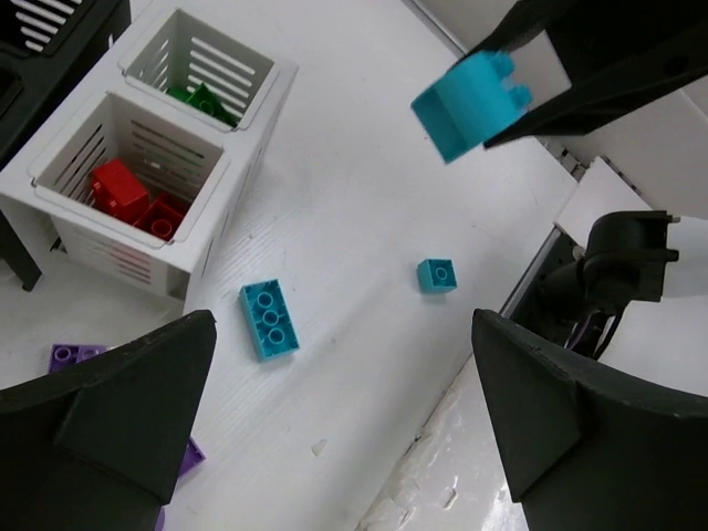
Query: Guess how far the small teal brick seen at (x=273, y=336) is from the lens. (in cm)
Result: 37
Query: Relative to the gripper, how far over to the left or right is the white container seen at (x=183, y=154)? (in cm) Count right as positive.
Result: -11
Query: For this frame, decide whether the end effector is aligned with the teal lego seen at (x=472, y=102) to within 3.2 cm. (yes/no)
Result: no
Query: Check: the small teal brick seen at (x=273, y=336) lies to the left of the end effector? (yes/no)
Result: yes
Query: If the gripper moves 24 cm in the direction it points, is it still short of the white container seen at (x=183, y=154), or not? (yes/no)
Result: no
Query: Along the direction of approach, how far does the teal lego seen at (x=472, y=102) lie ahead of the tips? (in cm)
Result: 8
